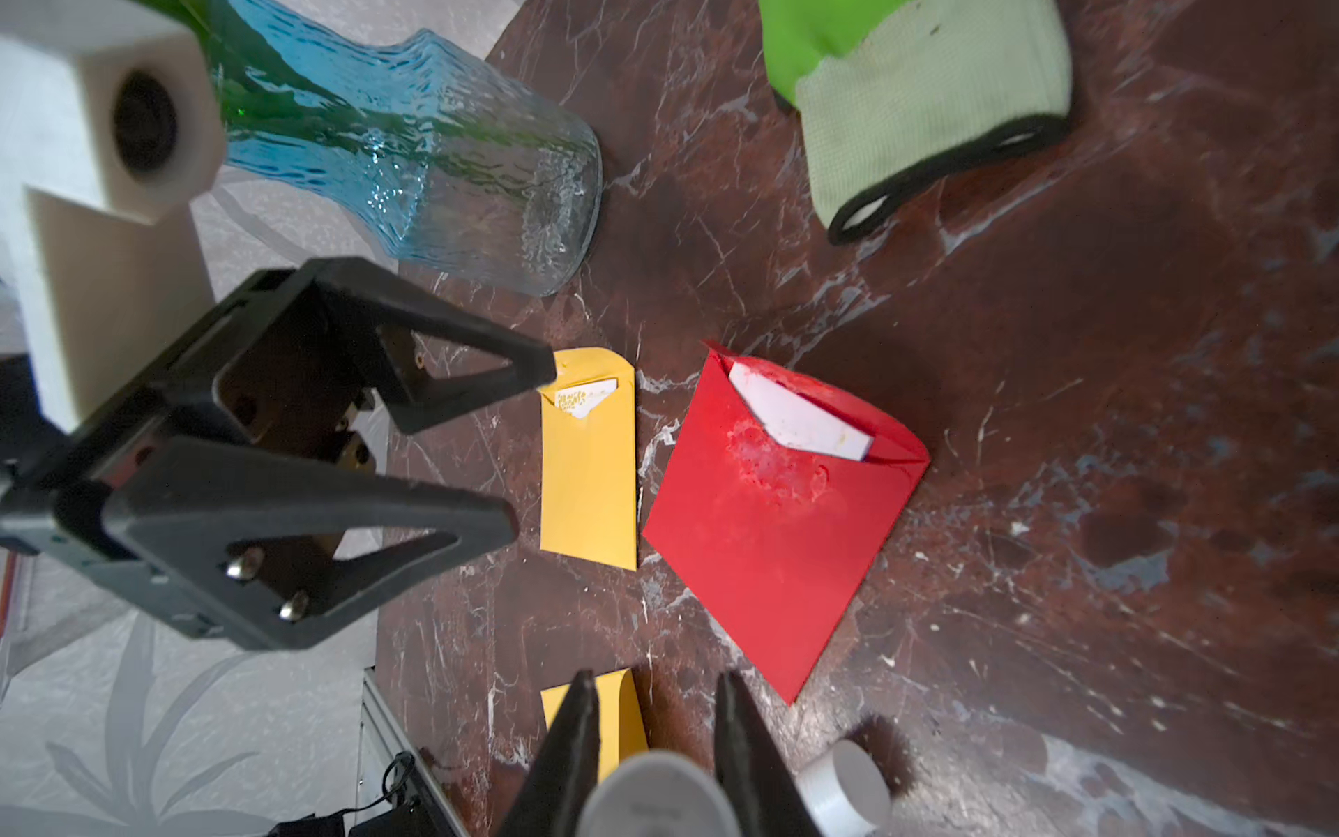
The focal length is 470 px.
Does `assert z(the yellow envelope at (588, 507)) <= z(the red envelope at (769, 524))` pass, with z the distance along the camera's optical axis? no
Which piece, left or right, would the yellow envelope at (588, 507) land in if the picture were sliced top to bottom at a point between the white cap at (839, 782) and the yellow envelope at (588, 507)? left
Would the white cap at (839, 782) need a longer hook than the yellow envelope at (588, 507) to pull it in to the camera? no
